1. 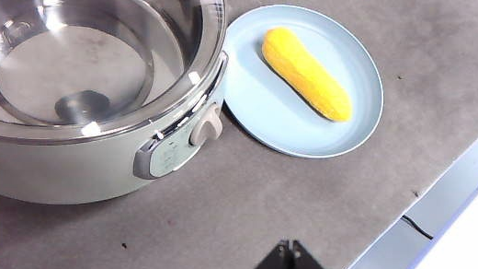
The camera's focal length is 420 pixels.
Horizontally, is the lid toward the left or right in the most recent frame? left
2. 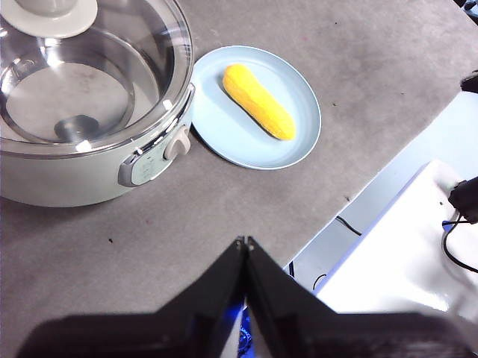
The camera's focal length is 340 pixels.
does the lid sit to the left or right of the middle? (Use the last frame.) left
